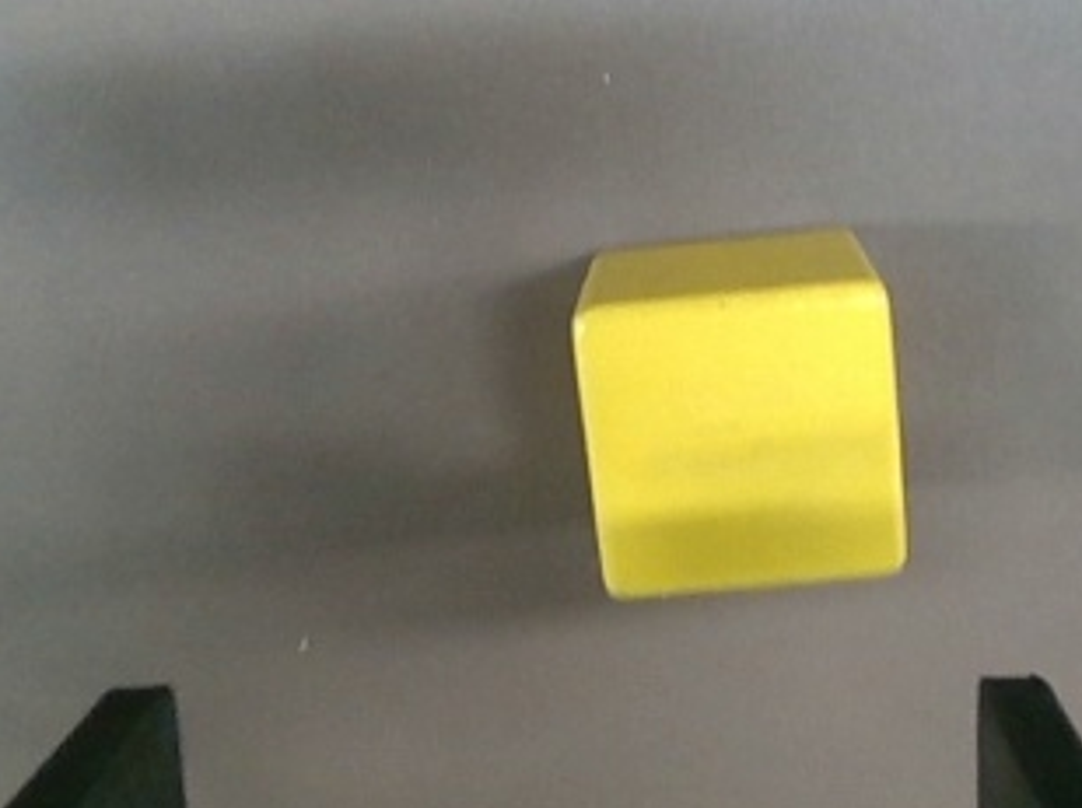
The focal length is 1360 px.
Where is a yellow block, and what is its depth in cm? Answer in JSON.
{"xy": [737, 362], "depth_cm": 20.9}
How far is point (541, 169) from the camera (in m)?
0.255
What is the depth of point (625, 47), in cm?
25.0
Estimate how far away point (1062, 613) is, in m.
0.268
